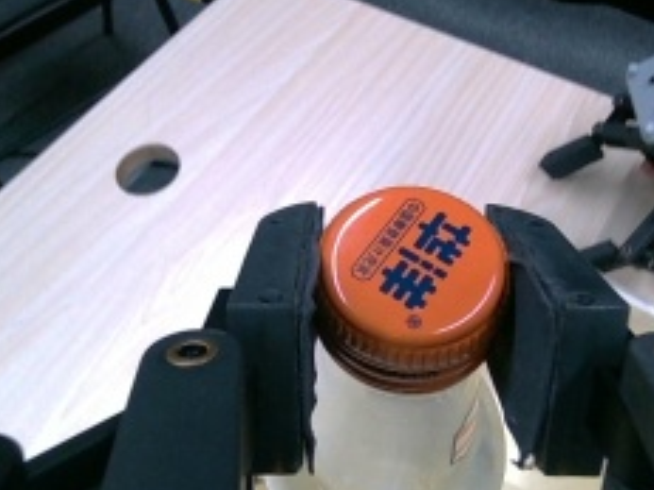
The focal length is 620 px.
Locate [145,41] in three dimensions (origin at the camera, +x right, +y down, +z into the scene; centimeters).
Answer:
(-45.6, -51.5, 155.3)

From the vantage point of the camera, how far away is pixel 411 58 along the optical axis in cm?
52.4

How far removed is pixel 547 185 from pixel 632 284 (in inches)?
3.79

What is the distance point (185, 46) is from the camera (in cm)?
55.1

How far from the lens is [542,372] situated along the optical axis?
7.9 cm

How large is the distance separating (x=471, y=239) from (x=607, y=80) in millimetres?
1397

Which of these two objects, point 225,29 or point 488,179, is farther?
point 225,29

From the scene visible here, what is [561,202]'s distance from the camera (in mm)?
442

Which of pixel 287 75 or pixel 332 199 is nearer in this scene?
pixel 332 199

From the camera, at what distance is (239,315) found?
0.077 m

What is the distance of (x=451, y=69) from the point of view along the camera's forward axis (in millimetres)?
514

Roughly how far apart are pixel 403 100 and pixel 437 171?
0.075 metres

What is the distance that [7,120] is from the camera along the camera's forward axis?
1.440m

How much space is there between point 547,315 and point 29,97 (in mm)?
1619

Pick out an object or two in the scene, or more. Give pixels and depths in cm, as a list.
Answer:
- orange cap [409,267]: 8.8 cm

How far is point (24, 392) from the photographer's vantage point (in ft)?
1.285

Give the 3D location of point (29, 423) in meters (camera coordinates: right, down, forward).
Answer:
(-0.180, 0.108, 0.381)

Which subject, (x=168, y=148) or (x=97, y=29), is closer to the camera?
(x=168, y=148)
